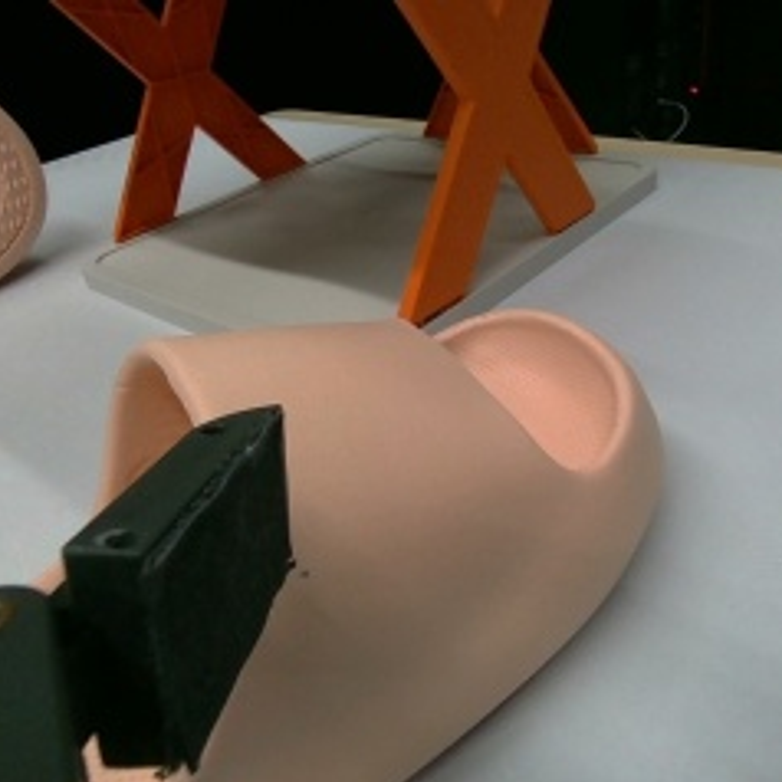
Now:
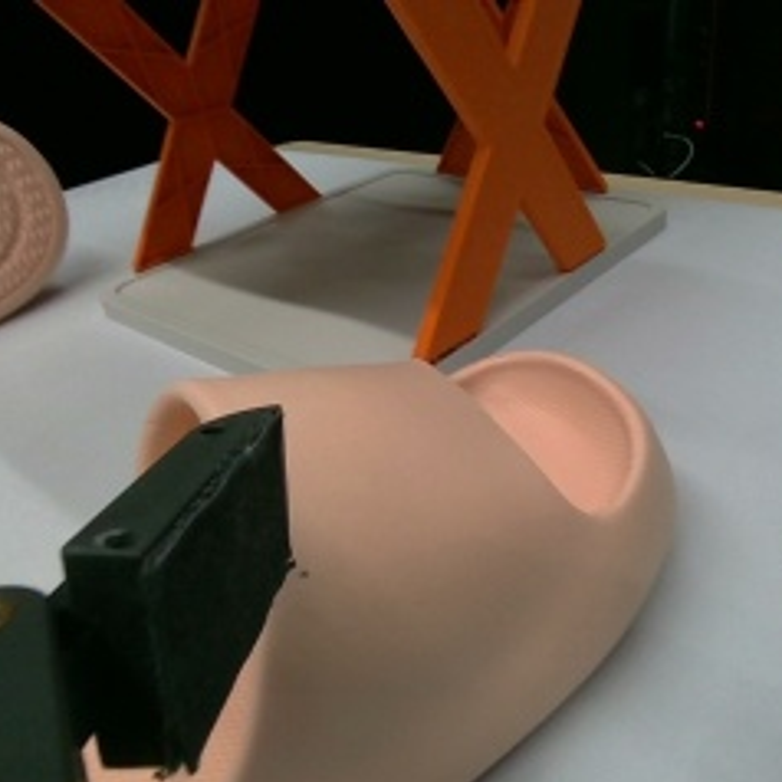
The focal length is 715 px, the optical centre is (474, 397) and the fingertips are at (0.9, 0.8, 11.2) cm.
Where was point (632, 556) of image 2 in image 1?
[617, 513]
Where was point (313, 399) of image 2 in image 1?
[296, 363]
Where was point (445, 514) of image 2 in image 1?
[425, 474]
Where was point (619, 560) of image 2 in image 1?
[604, 517]
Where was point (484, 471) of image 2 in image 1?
[468, 433]
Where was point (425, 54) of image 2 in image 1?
[402, 2]
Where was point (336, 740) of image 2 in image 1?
[319, 711]
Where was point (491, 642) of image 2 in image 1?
[473, 603]
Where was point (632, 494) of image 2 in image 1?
[618, 451]
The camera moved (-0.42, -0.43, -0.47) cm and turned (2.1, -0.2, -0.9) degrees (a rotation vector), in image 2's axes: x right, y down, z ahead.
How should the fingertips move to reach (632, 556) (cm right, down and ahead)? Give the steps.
Match in image 1: (617, 513)
Lens distortion: small
Corrected for the turn = (617, 513) rotated by (-2.1, 0.2, 0.9) degrees = (619, 542)
Parallax in y = 542 - 556 = -14 px
Pixels from centre = 542 - 397 = 145 px
Depth = (focal length * move down - pixels from centre * move ahead) / parallax = (715 * (-0.43) - 145 * (-0.47)) / (-14) = (-307.45 - (-68.15)) / (-14) = -239.3 / (-14) = 17.1 cm
Right of the camera = (x - centre x) * depth / focal length = (632 - 474) * 17.1 / 715 = 3.8 cm
Down from the camera = (y - centre y) * depth / focal length = (556 - 397) * 17.1 / 715 = 3.8 cm
Offset = (right, down, depth) - fingertips = (3.8, 3.8, 17.1) - (0.9, 0.8, 11.2) = (2.9, 3.0, 5.9) cm
Between the fingers? no
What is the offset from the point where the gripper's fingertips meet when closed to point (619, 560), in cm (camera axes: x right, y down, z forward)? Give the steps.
Match in image 1: (604, 517)
Lens distortion: small
Corrected for the turn = (604, 517) rotated by (-2.1, 0.2, 0.9) degrees = (605, 546)
Parallax in x = 605 - 619 = -14 px
Pixels from centre = 605 - 474 = 131 px
Depth = (focal length * move right - pixels from centre * move ahead) / parallax = (715 * (-0.42) - 131 * (-0.47)) / (-14) = (-300.3 - (-61.57)) / (-14) = -238.73 / (-14) = 17.1 cm
Right of the camera = (x - centre x) * depth / focal length = (619 - 474) * 17.1 / 715 = 3.5 cm
Down from the camera = (y - centre y) * depth / focal length = (560 - 397) * 17.1 / 715 = 3.9 cm
Offset = (right, down, depth) - fingertips = (3.5, 3.9, 17.1) - (0.9, 0.8, 11.2) = (2.6, 3.1, 5.9) cm
Between the fingers? no
